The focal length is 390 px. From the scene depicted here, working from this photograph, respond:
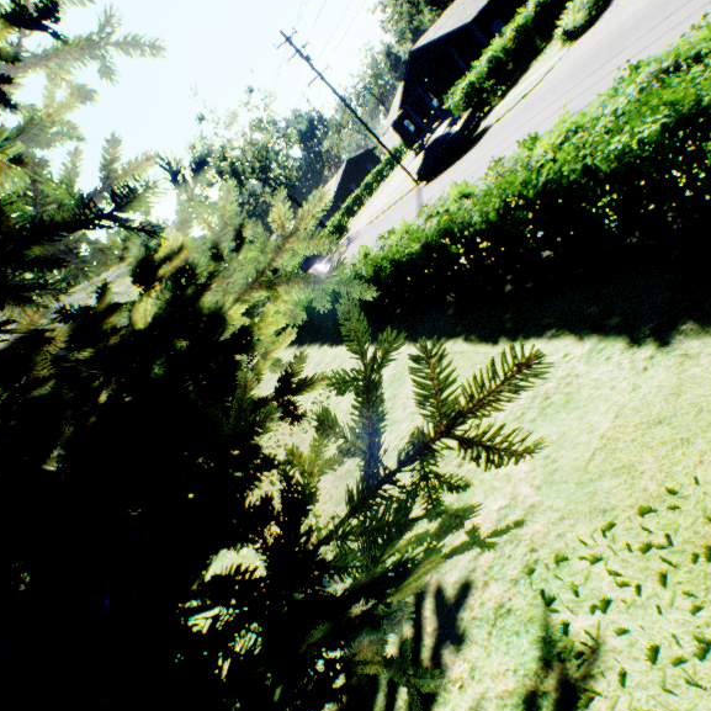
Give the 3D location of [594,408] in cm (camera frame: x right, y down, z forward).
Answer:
(239, 53, 401)

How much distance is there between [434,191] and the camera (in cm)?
2016

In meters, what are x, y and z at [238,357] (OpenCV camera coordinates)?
(-1.30, 0.03, 4.30)

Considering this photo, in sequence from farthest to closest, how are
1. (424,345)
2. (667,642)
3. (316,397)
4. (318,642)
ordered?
(316,397) → (667,642) → (318,642) → (424,345)

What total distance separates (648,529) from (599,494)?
1.63 feet

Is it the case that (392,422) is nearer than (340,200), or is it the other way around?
(392,422)

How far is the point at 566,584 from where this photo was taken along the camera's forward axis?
3082 millimetres

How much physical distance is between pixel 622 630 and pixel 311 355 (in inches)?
562

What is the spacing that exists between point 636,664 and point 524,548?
1118mm

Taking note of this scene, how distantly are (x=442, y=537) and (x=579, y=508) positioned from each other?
2247 mm

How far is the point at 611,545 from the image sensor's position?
3.03m

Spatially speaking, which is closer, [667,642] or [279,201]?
[667,642]

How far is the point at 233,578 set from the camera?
1807 mm

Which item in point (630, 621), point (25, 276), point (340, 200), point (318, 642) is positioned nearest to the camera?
point (318, 642)

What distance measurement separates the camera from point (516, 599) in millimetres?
3284

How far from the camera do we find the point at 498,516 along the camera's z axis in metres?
3.98

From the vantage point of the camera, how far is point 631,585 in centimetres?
277

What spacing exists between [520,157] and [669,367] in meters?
3.14

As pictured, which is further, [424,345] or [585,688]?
[585,688]

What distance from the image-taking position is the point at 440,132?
21464 mm

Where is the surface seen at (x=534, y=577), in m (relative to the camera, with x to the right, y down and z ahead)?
(1.49, 1.86, 3.30)

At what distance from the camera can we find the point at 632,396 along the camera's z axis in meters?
3.78

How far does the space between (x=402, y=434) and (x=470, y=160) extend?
1618cm
